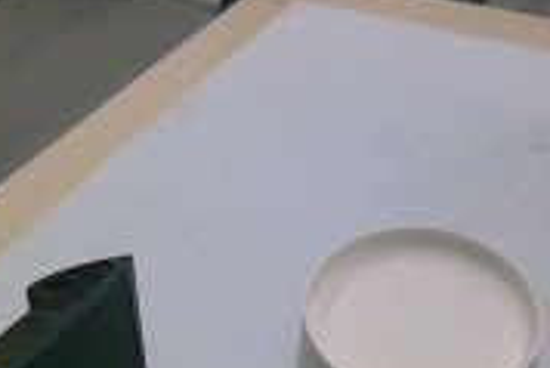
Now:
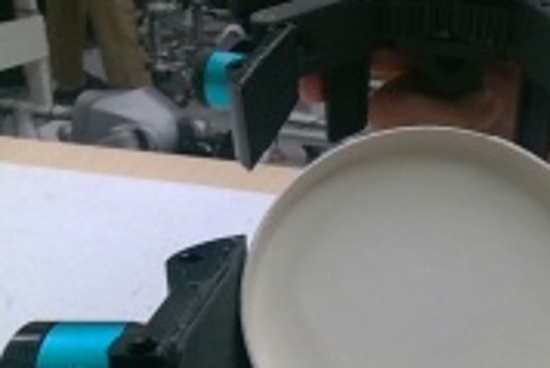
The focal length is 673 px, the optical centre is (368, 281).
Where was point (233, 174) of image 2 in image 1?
[549, 34]
